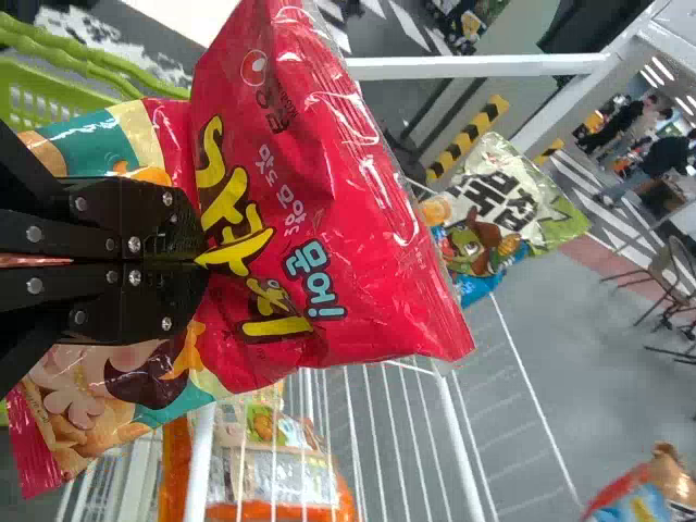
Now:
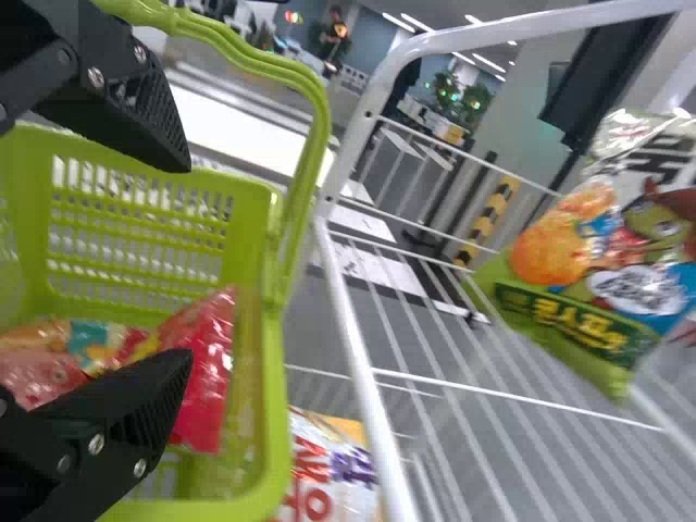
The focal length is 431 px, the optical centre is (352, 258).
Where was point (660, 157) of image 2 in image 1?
[488, 191]
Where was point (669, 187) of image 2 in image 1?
[482, 218]
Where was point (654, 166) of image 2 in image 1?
[481, 198]
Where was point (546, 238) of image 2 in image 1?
hidden
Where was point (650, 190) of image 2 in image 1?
[471, 217]
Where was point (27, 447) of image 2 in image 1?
on the gripper
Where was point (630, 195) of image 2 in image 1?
[459, 216]
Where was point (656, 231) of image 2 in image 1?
[465, 247]
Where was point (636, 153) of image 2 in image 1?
[476, 183]
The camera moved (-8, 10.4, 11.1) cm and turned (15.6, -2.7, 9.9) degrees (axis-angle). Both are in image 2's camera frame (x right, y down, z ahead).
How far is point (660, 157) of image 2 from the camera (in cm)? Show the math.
In image 1: (488, 191)
Lens distortion: small
With the camera's turn undone = (488, 191) rotated by (-15.6, 2.7, -9.9) degrees = (505, 284)
Disparity in x = 505 - 660 = -155 px
Pixels from centre = 505 - 352 = 153 px
Depth = (focal length * move right - pixels from centre * move ahead) / disparity = (431 * (-8) - 153 * 11.1) / (-155) = (-3448 - 1698.3) / (-155) = -5146.3 / (-155) = 33.2 cm
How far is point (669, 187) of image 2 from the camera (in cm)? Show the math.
In image 1: (482, 218)
Lens distortion: small
With the camera's turn undone = (482, 218) rotated by (-15.6, 2.7, -9.9) degrees = (506, 312)
Disparity in x = 506 - 669 = -163 px
Pixels from centre = 506 - 352 = 154 px
Depth = (focal length * move right - pixels from centre * move ahead) / disparity = (431 * (-8) - 154 * 11.1) / (-163) = (-3448 - 1709.4) / (-163) = -5157.4 / (-163) = 31.6 cm
